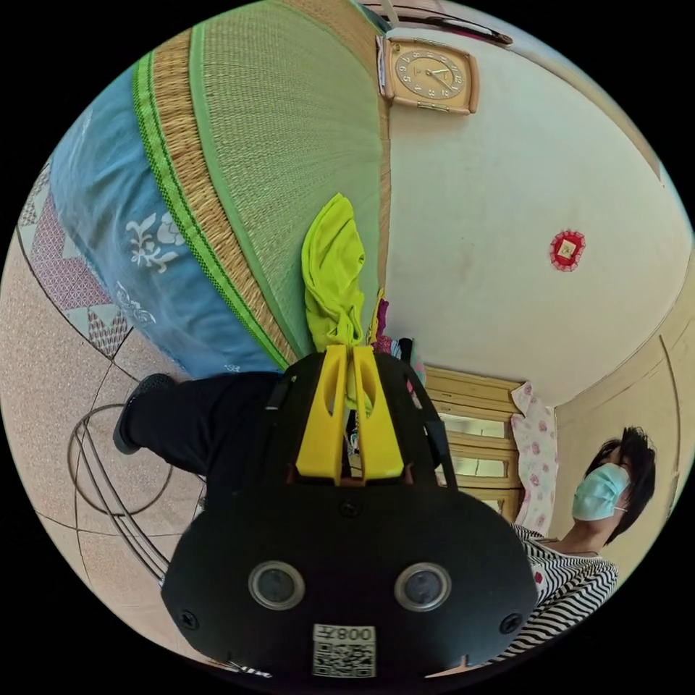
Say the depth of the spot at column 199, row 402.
Approx. 24.1cm.
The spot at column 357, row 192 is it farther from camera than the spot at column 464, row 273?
No.
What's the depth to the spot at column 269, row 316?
Approx. 21.7cm.
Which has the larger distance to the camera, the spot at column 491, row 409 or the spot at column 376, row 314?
The spot at column 491, row 409.
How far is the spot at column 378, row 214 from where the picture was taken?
Approx. 71.3cm.
